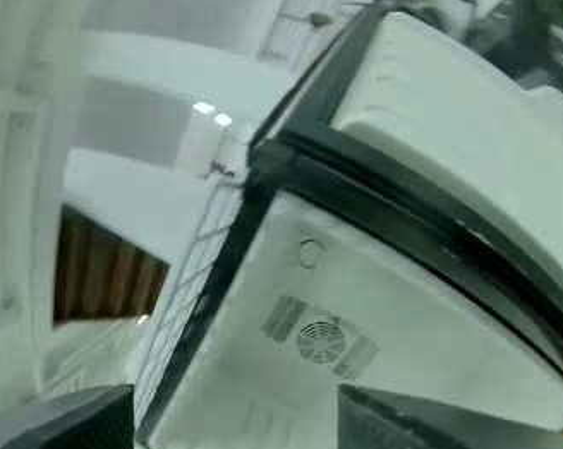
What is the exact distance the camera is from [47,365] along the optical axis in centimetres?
173.2

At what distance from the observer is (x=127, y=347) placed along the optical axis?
3.403m

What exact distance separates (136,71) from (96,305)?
233.0 cm

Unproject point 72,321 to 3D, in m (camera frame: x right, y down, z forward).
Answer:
(-2.086, 0.934, 1.958)

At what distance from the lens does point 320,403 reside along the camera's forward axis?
0.424m

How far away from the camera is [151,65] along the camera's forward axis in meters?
0.987

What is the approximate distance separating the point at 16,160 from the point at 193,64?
1.328 meters

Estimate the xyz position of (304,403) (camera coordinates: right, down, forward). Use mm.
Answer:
(56, 339, 428)

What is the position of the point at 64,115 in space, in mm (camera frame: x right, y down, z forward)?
(-1258, -719, 1200)

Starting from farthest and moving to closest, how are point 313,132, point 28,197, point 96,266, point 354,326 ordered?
point 96,266 > point 28,197 > point 354,326 > point 313,132

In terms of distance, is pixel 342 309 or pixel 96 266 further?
pixel 96 266

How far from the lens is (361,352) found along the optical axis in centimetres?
40.3

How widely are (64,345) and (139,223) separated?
198.6cm

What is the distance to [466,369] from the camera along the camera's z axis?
376 mm

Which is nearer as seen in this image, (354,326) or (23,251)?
(354,326)

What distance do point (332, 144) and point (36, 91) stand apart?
1.906 metres

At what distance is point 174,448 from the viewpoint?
255 mm

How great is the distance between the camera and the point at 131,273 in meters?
2.326

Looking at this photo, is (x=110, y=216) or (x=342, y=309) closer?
(x=342, y=309)

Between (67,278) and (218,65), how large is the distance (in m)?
2.136

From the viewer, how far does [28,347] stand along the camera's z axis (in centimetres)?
150.6

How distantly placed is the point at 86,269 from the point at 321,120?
2650mm

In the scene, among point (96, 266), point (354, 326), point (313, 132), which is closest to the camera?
point (313, 132)
